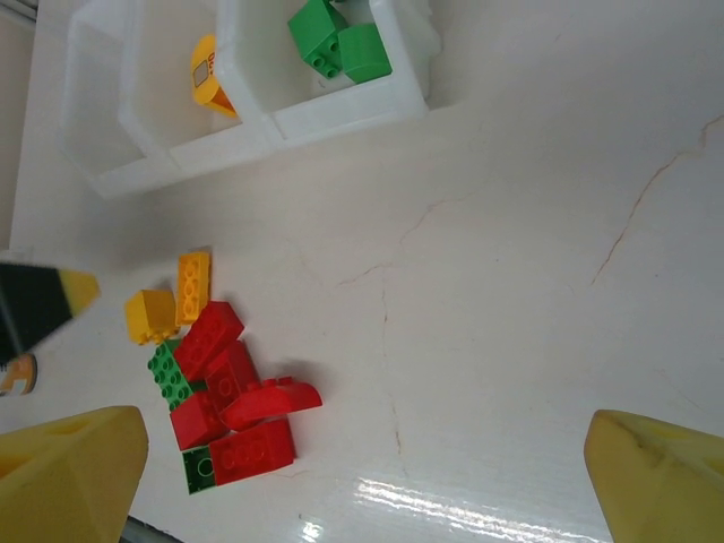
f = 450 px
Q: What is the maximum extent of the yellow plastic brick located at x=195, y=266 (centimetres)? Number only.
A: 6.1
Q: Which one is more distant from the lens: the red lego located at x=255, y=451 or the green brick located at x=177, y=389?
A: green brick
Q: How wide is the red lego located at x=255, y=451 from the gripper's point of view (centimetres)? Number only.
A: 3.1
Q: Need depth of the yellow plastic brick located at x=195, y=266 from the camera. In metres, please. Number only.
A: 0.387
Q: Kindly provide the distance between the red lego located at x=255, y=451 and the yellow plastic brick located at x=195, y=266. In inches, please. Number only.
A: 6.6
